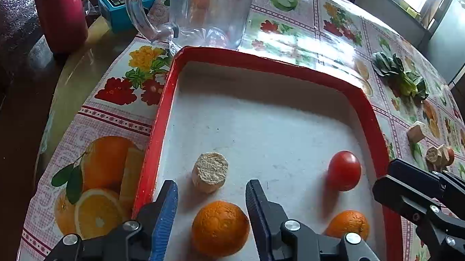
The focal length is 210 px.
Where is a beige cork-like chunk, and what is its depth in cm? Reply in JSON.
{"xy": [210, 167], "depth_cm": 13.3}
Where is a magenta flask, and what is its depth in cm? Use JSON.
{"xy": [59, 8], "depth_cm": 19.0}
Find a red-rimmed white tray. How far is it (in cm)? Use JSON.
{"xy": [289, 67], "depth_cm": 18.6}
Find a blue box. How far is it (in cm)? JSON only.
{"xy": [118, 6], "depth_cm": 21.0}
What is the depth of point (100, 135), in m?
0.155
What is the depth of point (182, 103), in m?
0.174
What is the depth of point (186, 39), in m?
0.185
